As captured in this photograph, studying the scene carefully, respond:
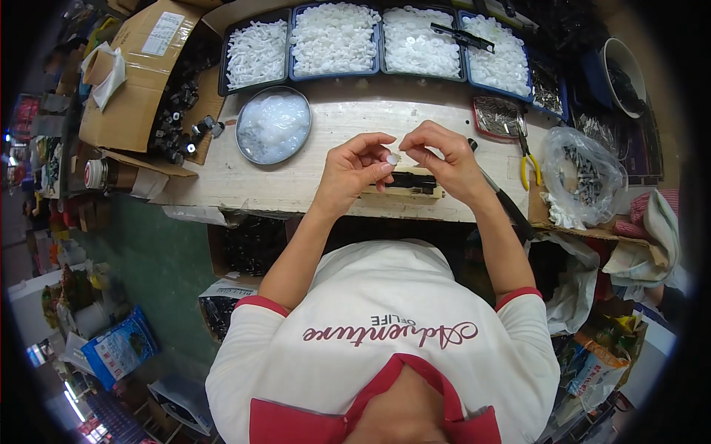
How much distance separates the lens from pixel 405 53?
11.53 inches

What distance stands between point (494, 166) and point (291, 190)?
1.204 feet

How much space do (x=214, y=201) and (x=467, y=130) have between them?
0.492 metres

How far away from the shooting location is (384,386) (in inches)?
6.10

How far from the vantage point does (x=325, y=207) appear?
0.262 metres

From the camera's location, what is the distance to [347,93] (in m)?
0.362

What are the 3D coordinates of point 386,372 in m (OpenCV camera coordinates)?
(0.034, 0.141, 0.166)

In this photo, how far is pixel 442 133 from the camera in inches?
8.63

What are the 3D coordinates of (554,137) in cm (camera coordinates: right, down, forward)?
(38.4, -14.4, 27.5)

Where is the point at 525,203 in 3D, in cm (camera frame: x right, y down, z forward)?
(34.4, -2.2, 34.5)

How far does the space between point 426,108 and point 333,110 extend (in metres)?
0.162

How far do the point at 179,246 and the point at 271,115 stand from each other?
4.288 ft

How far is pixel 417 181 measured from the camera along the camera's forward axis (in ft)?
1.119

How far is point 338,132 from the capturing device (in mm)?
369

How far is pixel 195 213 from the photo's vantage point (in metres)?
0.403

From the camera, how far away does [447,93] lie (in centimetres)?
34.4

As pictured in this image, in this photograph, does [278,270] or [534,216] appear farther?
[534,216]

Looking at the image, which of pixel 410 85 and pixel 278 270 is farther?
pixel 410 85

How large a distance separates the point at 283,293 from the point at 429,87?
419mm

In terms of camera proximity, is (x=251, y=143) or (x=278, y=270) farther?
(x=251, y=143)

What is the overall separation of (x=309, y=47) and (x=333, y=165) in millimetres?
223
